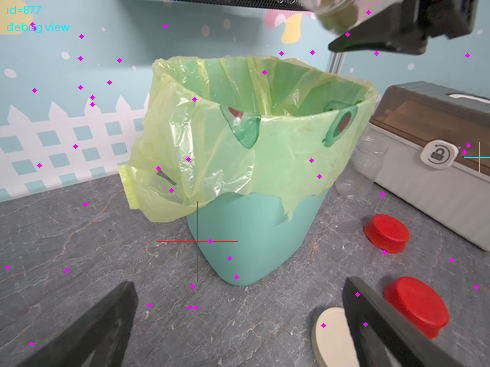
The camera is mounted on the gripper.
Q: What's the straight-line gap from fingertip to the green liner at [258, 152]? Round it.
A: 9 cm
